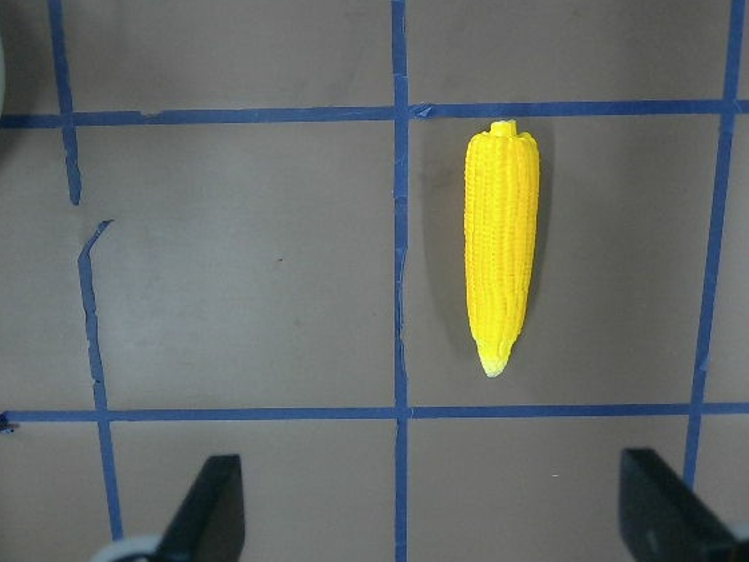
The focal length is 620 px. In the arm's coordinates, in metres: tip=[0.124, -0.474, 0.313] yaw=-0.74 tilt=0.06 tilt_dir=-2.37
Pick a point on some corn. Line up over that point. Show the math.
Corn: at (503, 248)
Where the gripper would land: (401, 252)
Offset right in the picture ≈ 0.068 m
Offset up in the picture ≈ 0.010 m
Picture right, in the arm's axes = (cos(yaw), sin(yaw)) = (cos(-0.74), sin(-0.74)) = (0.738, -0.674)
Picture up, in the arm's axes = (-sin(yaw), cos(yaw)) = (0.674, 0.738)
Move = offset right * picture right + offset up * picture up = 0.068 * (0.738, -0.674) + 0.010 * (0.674, 0.738) = (0.057, -0.038) m
Goal = tip + move = (0.124, -0.474) + (0.057, -0.038) = (0.181, -0.512) m
Distance to move = sqrt(0.057^2 + (-0.038)^2) = 0.069 m
Lined up before moving (within 0.02 m)? 0.069 >= 0.02, so no
